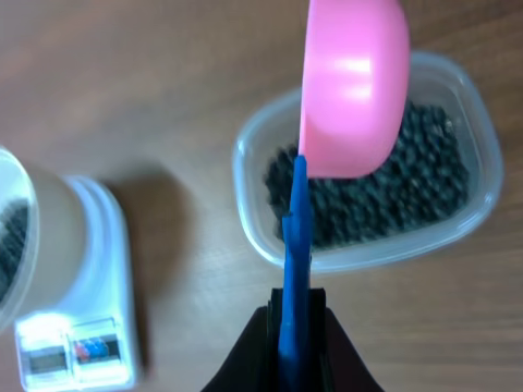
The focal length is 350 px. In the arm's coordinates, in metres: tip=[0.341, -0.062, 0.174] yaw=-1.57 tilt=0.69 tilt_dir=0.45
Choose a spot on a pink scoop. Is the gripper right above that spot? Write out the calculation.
Pink scoop: at (356, 47)
Where the gripper would land: (381, 284)
Offset right in the picture ≈ 0.016 m (measured in the arm's xy plane; from this camera angle, the point appears left of the landing spot)
Offset up in the picture ≈ 0.088 m
Picture right, in the arm's axes = (cos(yaw), sin(yaw)) = (cos(-1.57), sin(-1.57)) = (0.001, -1.000)
Picture up, in the arm's axes = (-sin(yaw), cos(yaw)) = (1.000, 0.001)
Move = offset right × picture right + offset up × picture up = 0.016 × (0.001, -1.000) + 0.088 × (1.000, 0.001) = (0.088, -0.016) m
Target = tip + move = (0.341, -0.062) + (0.088, -0.016) = (0.429, -0.078) m
Distance to move = √(0.088² + (-0.016)²) = 0.089 m
Lined up (within 0.02 m)? 0.089 ≥ 0.02, so no
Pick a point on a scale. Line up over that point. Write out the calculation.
Scale: at (77, 353)
Where the gripper would land: (381, 284)
Offset right in the picture ≈ -0.296 m
Offset up in the picture ≈ -0.074 m
Picture right, in the arm's axes = (cos(yaw), sin(yaw)) = (cos(-1.57), sin(-1.57)) = (0.001, -1.000)
Picture up, in the arm's axes = (-sin(yaw), cos(yaw)) = (1.000, 0.001)
Move = offset right × picture right + offset up × picture up = -0.296 × (0.001, -1.000) + (-0.074) × (1.000, 0.001) = (-0.074, 0.296) m
Target = tip + move = (0.341, -0.062) + (-0.074, 0.296) = (0.267, 0.234) m
Distance to move = √((-0.074)² + 0.296²) = 0.305 m
Already lined up (within 0.02 m)? 0.305 ≥ 0.02, so no
